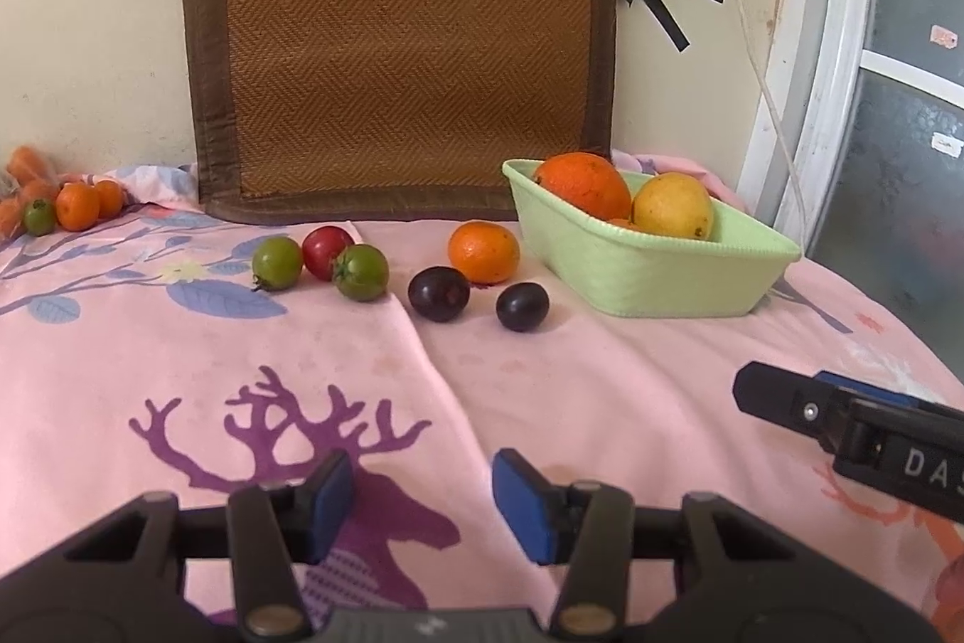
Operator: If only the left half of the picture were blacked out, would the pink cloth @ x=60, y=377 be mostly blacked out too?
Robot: Yes.
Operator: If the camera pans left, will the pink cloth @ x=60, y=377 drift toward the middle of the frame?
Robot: Yes.
